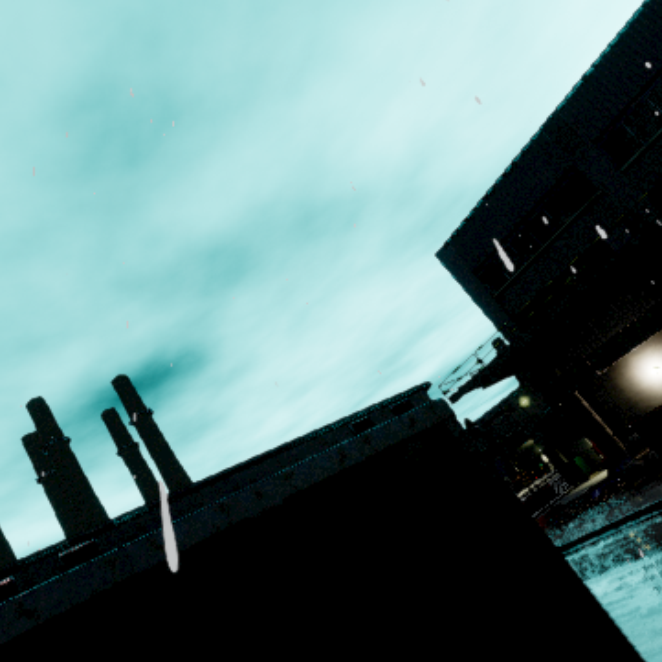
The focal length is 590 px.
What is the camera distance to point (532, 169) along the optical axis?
102ft

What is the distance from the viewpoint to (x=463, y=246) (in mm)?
34378

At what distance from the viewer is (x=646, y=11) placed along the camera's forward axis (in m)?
27.2

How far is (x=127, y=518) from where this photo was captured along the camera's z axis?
78.9 inches

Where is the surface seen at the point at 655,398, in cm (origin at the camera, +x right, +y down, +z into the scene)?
(1446, 338, 2904)

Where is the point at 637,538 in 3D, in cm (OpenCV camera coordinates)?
(813, 574, 1662)

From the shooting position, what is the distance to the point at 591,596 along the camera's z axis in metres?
2.77

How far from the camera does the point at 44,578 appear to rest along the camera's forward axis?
1767mm

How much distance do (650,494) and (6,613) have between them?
22277mm

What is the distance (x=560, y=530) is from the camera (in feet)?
83.1

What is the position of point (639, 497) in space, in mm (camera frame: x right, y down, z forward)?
(10144, 5790, 20851)

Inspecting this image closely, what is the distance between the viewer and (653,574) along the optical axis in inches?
495

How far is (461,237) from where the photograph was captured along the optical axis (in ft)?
113
